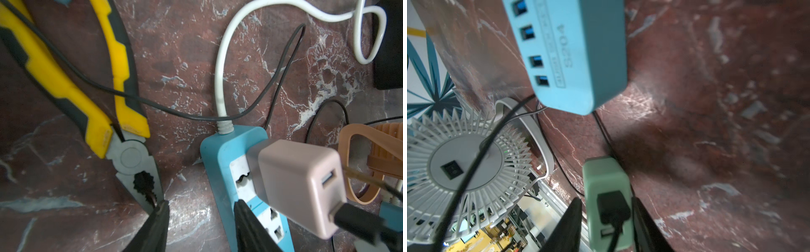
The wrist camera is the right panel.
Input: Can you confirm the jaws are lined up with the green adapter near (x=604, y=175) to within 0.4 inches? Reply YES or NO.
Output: NO.
